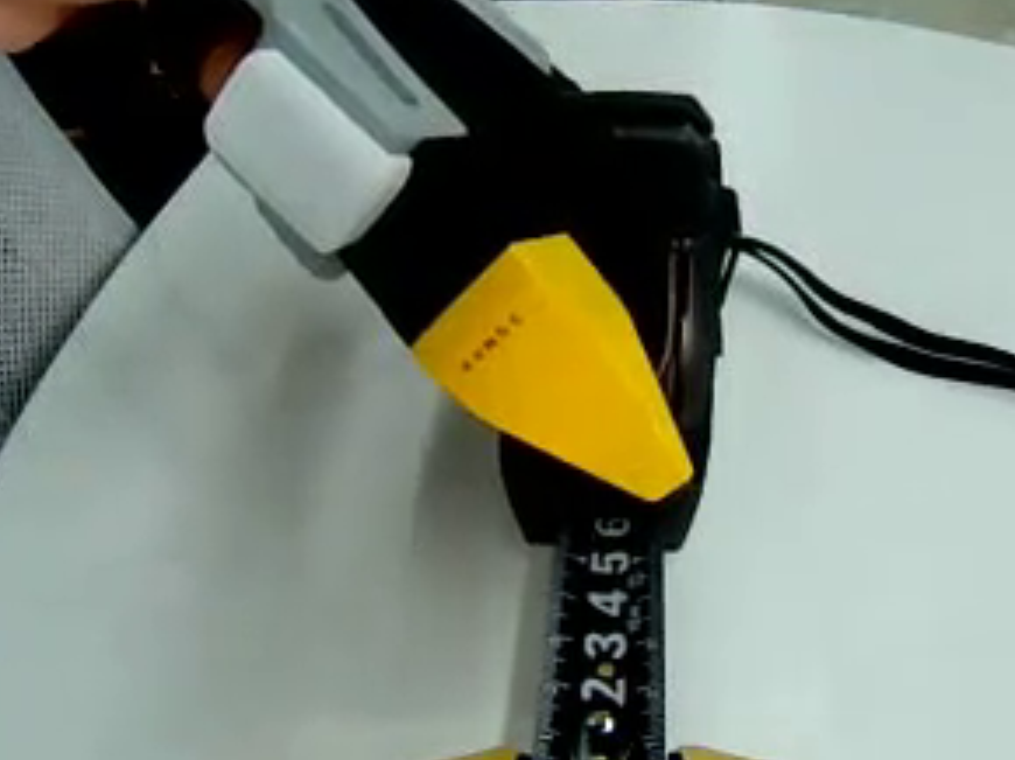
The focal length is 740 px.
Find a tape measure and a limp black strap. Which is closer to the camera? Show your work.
Tape measure: pixel (600, 730), depth ≈ 11.9 cm
Limp black strap: pixel (894, 341), depth ≈ 22.5 cm
Comparison: 11.9 < 22.5
Closer to the camera: tape measure
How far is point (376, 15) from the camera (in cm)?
15.8
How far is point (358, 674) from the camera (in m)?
0.150
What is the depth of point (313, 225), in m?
0.133
